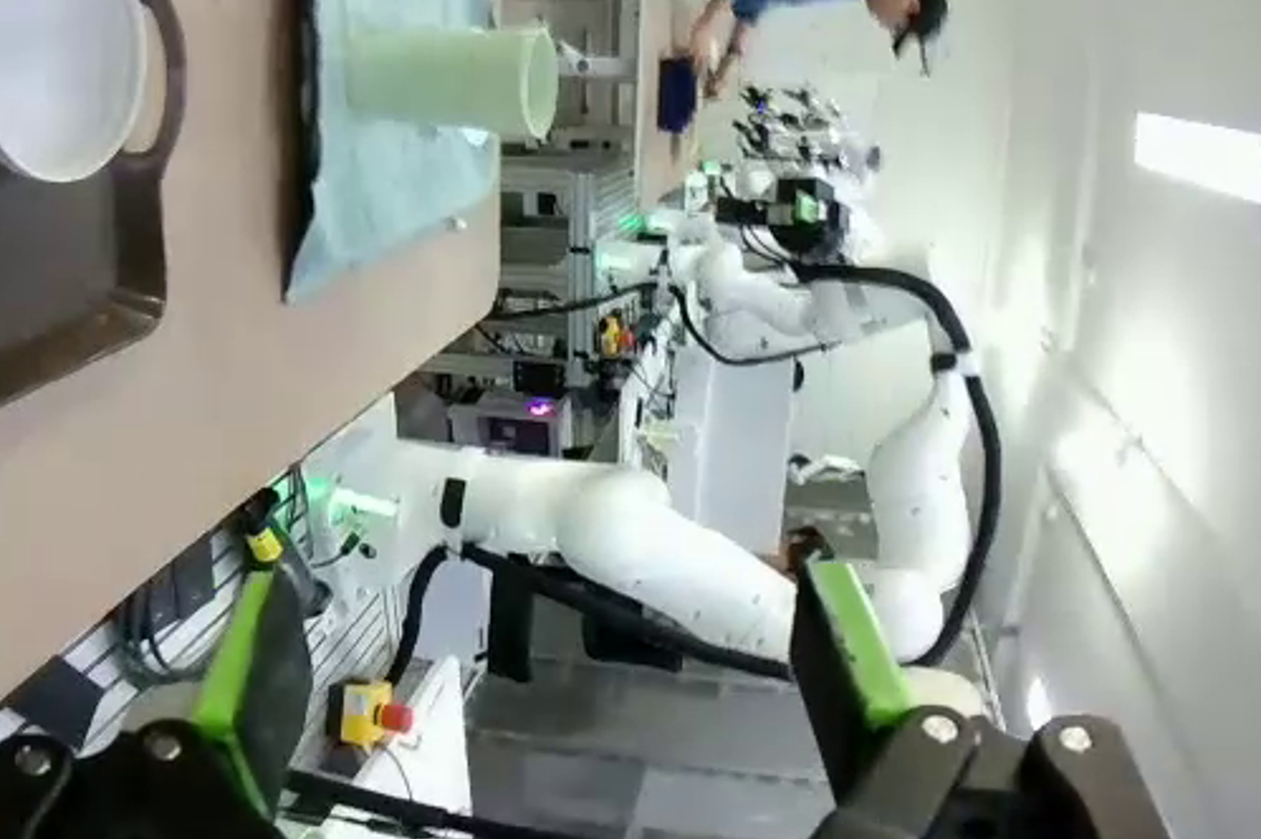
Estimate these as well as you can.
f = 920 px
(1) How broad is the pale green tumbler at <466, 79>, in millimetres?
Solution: 74
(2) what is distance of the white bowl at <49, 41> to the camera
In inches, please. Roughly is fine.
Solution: 15
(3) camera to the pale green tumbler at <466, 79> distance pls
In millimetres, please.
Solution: 677
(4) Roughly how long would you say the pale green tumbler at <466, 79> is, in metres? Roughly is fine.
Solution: 0.17
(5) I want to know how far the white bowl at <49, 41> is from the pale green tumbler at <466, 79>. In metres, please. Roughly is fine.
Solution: 0.35
